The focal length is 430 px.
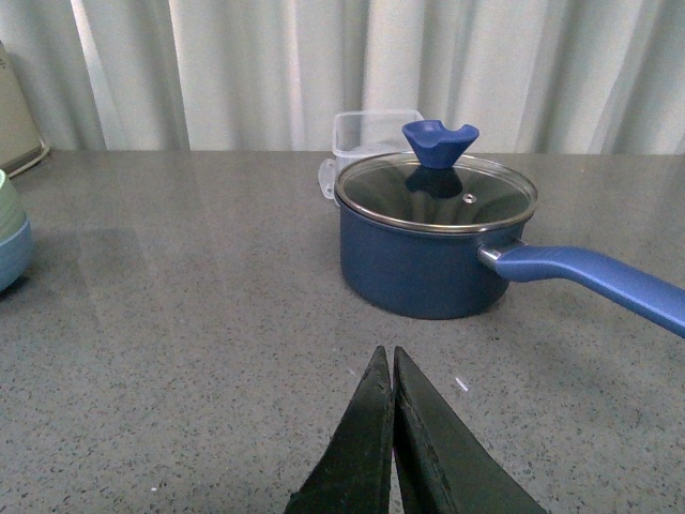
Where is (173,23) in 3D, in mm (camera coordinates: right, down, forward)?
(-256, -362, 639)

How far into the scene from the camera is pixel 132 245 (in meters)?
0.464

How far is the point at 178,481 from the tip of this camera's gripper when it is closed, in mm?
194

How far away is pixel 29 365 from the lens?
0.309 metres

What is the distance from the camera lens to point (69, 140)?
2.514ft

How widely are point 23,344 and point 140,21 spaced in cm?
56.4

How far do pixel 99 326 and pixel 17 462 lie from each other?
121mm

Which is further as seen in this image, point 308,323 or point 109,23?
point 109,23

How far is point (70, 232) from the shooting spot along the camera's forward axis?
0.488m

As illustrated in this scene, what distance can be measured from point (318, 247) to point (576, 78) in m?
0.567

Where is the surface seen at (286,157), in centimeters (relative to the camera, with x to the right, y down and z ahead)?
(-9.6, -17.6, 72.0)

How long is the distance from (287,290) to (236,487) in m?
0.186

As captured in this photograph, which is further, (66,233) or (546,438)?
(66,233)

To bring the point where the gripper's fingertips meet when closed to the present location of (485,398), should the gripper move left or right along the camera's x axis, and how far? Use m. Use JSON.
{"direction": "right", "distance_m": 0.088}

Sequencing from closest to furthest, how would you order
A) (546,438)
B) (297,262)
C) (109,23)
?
(546,438), (297,262), (109,23)

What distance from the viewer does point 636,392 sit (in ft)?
0.950

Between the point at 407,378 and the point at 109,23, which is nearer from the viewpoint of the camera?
the point at 407,378

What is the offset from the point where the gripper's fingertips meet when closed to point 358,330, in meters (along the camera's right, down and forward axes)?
(0.004, 0.032, 0.243)

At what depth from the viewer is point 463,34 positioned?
0.660 metres

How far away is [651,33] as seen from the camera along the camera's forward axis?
68.2 centimetres

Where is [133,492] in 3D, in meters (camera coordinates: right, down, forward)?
(-0.114, 0.125, 0.230)

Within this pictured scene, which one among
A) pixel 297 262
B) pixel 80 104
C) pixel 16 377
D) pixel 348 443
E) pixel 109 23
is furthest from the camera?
pixel 80 104

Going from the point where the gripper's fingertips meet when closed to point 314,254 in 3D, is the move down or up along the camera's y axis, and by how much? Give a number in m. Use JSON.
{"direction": "up", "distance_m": 0.031}

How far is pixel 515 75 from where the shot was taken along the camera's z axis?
67.1 centimetres

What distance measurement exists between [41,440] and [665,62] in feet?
3.112

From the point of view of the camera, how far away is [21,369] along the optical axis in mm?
305

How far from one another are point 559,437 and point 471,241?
13.7 cm
